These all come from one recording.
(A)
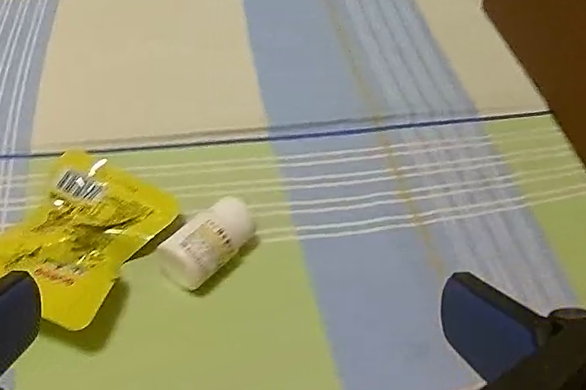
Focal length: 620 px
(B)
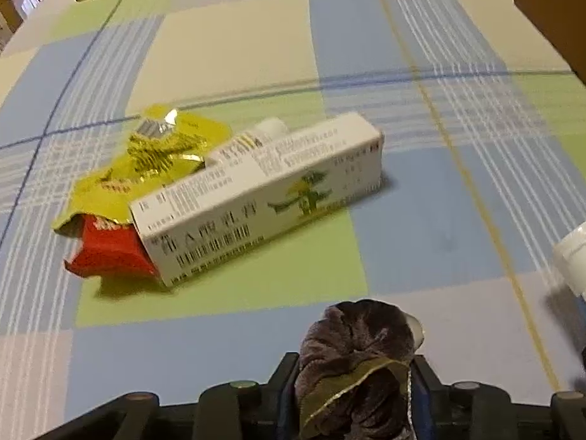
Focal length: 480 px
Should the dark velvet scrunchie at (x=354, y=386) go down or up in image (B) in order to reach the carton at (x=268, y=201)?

up

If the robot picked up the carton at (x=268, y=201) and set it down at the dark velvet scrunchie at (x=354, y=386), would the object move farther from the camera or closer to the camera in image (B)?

closer

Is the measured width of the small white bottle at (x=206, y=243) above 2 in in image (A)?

No

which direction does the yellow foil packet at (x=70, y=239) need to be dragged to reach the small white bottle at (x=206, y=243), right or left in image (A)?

right

